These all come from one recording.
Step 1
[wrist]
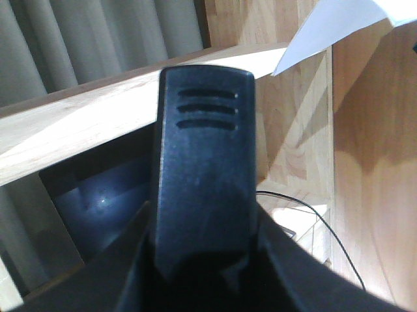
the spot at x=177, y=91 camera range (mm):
96
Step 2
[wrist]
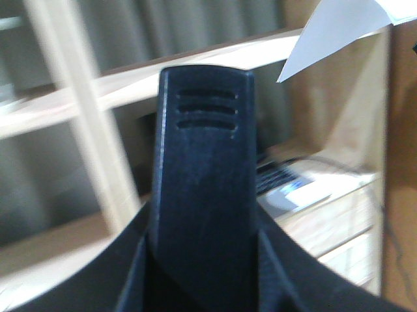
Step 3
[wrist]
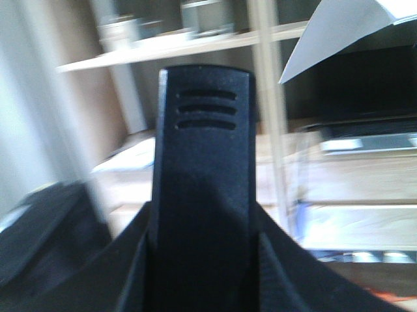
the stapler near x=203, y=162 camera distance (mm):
97
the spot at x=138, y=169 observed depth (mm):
1041
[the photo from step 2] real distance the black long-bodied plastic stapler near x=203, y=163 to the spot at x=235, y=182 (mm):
11
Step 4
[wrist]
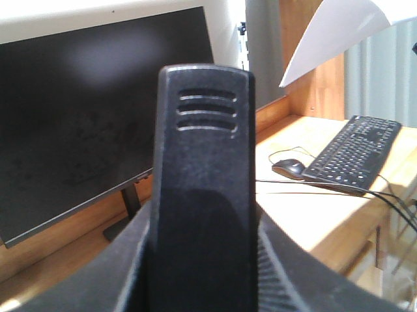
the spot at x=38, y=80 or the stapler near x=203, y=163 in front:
stapler near x=203, y=163
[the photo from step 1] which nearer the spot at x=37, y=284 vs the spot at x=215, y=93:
spot at x=215, y=93
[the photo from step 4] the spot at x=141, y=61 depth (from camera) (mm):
650
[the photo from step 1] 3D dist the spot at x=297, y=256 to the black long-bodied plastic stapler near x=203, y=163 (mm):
36
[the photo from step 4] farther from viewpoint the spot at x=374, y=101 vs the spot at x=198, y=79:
spot at x=374, y=101
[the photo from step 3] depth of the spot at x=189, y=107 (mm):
100
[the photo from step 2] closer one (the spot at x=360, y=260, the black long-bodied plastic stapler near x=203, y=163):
black long-bodied plastic stapler near x=203, y=163
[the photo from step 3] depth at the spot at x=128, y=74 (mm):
1174
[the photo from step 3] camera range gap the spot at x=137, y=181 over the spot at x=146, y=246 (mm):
977
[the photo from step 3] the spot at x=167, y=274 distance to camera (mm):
92
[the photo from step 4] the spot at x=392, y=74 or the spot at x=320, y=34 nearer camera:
spot at x=320, y=34
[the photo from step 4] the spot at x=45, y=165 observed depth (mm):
552
